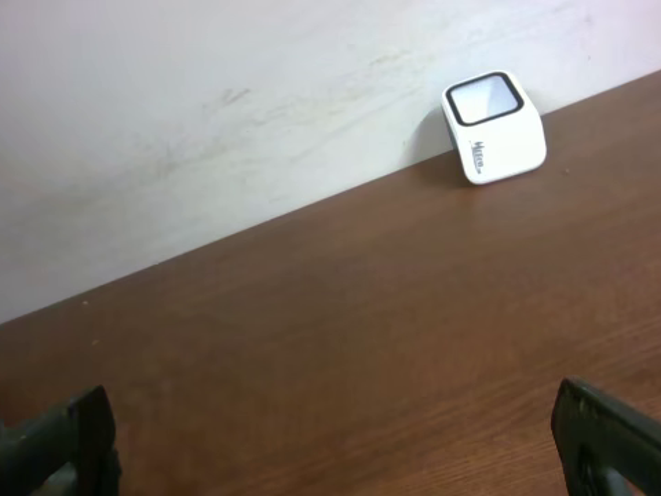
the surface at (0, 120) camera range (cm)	54.3
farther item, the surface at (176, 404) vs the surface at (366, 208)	surface at (366, 208)
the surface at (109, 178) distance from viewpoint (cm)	59.1
